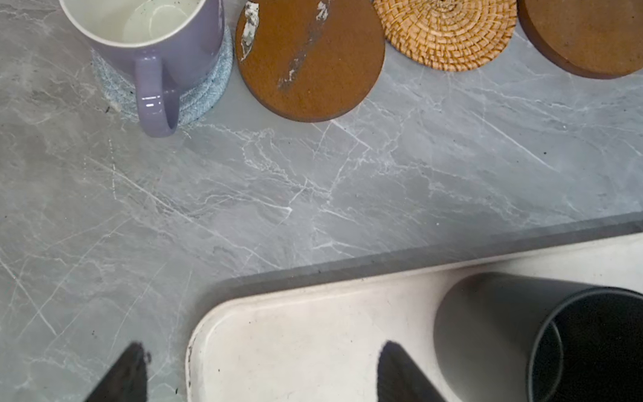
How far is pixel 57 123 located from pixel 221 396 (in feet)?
0.678

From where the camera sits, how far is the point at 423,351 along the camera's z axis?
0.282 meters

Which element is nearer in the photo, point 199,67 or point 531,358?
point 531,358

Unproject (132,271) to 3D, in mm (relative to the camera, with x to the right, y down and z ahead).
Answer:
(-127, 43, 265)

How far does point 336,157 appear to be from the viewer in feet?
0.949

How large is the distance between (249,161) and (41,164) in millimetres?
147

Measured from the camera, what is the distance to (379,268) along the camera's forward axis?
286 millimetres

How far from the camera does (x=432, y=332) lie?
0.929 feet

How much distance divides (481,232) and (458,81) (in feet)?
0.333

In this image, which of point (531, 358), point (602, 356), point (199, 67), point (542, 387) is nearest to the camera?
point (531, 358)

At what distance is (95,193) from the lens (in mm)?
266

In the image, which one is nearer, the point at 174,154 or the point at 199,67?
the point at 199,67

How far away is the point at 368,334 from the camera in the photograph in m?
0.278

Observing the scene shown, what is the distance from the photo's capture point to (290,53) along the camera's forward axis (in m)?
0.281

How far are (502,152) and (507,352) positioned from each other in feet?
0.469

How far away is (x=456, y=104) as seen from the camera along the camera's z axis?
0.996 ft

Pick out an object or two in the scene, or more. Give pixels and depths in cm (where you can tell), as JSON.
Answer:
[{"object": "glossy brown coaster", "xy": [310, 48], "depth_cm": 28.3}, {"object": "grey-white woven coaster", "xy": [207, 82]}, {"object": "black cup", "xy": [628, 396], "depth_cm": 24.4}, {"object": "rattan coaster", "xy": [445, 4], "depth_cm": 30.6}, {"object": "plain brown coaster", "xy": [596, 4], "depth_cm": 31.3}]

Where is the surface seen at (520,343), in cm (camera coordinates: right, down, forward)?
(8.3, 5.5, 20.1)
